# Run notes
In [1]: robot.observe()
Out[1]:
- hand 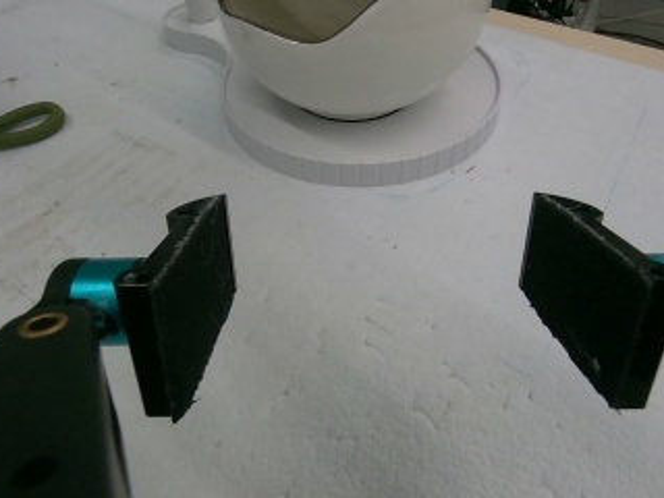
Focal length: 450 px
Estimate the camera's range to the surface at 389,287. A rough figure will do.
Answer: approximately 19 cm
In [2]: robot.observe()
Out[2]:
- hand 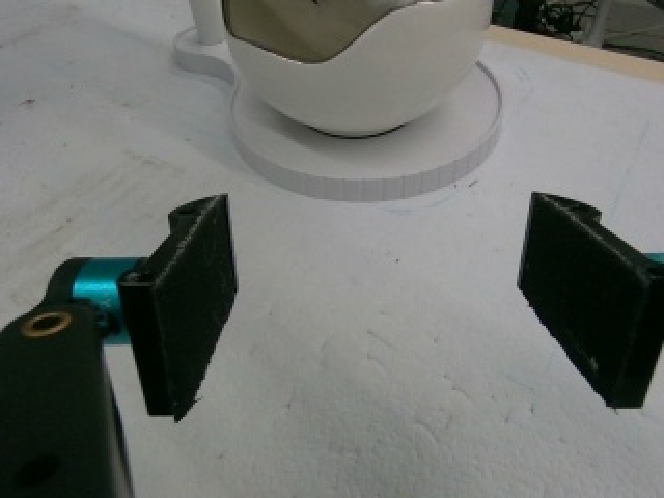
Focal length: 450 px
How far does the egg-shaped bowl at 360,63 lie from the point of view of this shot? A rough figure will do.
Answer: approximately 19 cm
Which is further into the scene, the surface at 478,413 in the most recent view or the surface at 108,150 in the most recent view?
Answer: the surface at 108,150 in the most recent view
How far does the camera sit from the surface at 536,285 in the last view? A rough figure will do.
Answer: approximately 10 cm
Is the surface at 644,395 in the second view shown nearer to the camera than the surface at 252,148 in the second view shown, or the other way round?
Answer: the surface at 644,395 in the second view shown
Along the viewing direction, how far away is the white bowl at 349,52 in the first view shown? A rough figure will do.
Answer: approximately 19 cm
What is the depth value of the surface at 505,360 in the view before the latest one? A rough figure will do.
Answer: approximately 17 cm
